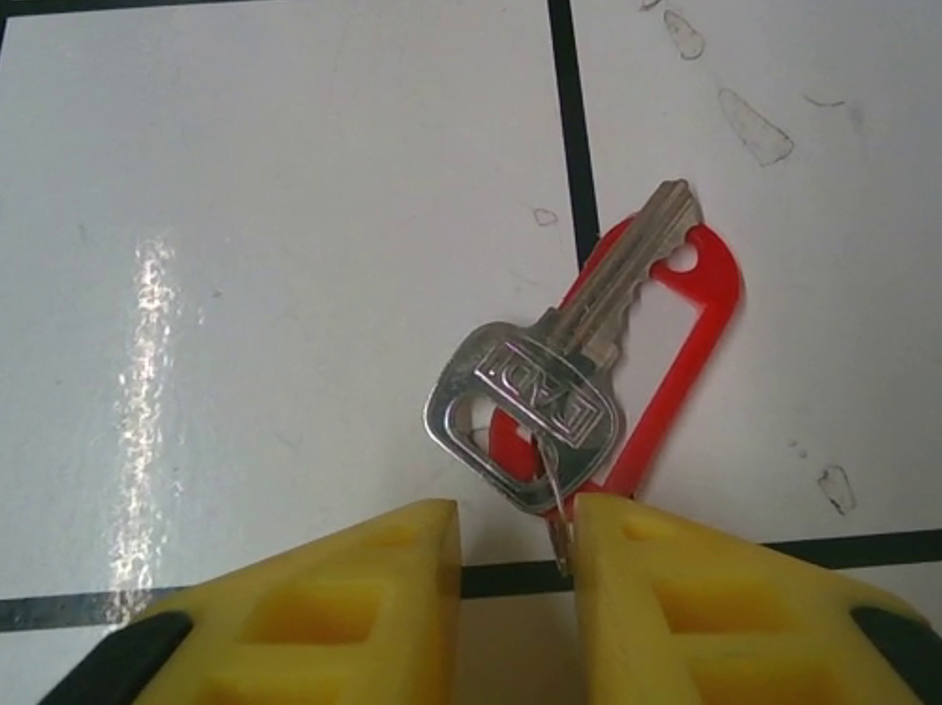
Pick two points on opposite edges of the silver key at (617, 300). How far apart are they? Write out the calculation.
Actual span ≈ 5.2 cm
Edges: (475, 471), (698, 204)
Span in the image = √((698 − 475)² + (471 − 204)²) = 348 px
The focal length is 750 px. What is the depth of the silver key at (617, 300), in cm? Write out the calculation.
Depth = focal length × actual span / span in the image = 750 × 5.2 / 348 = 11.2 cm
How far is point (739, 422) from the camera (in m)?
0.105
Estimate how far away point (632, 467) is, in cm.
10.1
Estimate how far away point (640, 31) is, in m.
0.129
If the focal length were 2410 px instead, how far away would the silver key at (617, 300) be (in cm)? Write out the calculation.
Depth = focal length × actual span / span in the image = 2410 × 5.2 / 348 = 36.0 cm
